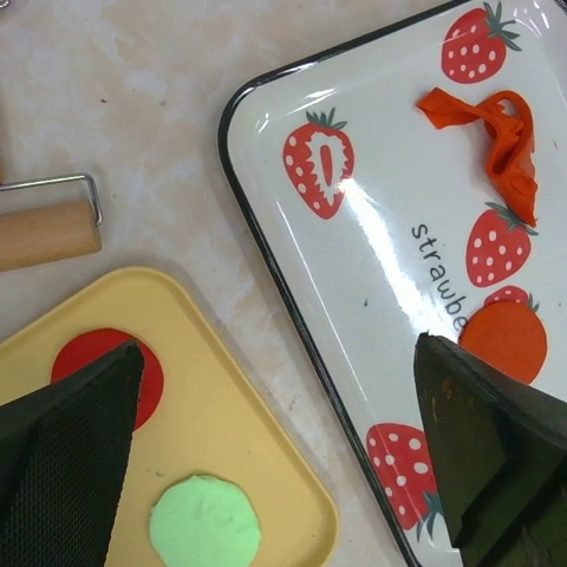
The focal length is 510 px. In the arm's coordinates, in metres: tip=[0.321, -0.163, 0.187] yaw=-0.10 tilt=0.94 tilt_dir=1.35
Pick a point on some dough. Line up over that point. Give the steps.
Dough: at (202, 522)
Where the gripper would land: (241, 331)
Gap right in the picture ≈ -0.024 m
Gap up in the picture ≈ -0.114 m
Picture right, in the arm's axes = (cos(yaw), sin(yaw)) = (cos(-0.10), sin(-0.10)) = (0.995, -0.100)
Picture up, in the arm's axes = (-sin(yaw), cos(yaw)) = (0.100, 0.995)
Move = gap right * picture right + gap up * picture up = -0.024 * (0.995, -0.100) + (-0.114) * (0.100, 0.995) = (-0.035, -0.111) m
New position = tip + move = (0.321, -0.163) + (-0.035, -0.111) = (0.286, -0.274) m
Length of the move = sqrt((-0.035)^2 + (-0.111)^2) = 0.116 m
Lined up already (within 0.02 m)? 0.116 >= 0.02, so no
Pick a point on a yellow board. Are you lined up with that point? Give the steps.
Yellow board: at (213, 434)
Where the gripper would land: (241, 331)
Gap right in the picture ≈ -0.018 m
Gap up in the picture ≈ -0.062 m
Picture right, in the arm's axes = (cos(yaw), sin(yaw)) = (cos(-0.10), sin(-0.10)) = (0.995, -0.100)
Picture up, in the arm's axes = (-sin(yaw), cos(yaw)) = (0.100, 0.995)
Move = gap right * picture right + gap up * picture up = -0.018 * (0.995, -0.100) + (-0.062) * (0.100, 0.995) = (-0.024, -0.060) m
New position = tip + move = (0.321, -0.163) + (-0.024, -0.060) = (0.297, -0.223) m
Length of the move = sqrt((-0.024)^2 + (-0.060)^2) = 0.065 m
Lined up (within 0.02 m)? 0.065 >= 0.02, so no
